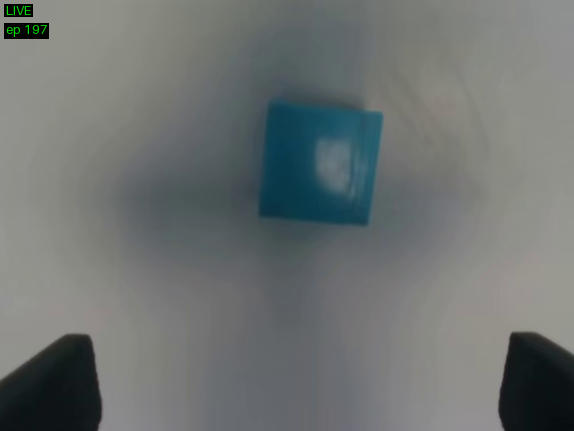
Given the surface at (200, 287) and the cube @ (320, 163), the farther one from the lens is the surface at (200, 287).
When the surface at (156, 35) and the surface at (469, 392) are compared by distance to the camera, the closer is the surface at (156, 35).
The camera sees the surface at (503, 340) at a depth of 25.0 cm.
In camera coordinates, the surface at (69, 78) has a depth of 22.1 cm.
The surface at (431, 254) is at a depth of 24.2 cm.
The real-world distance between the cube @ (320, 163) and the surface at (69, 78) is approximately 11.0 cm.
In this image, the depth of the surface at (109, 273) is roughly 23.6 cm.
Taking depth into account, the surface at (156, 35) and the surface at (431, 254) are 14.8 cm apart.
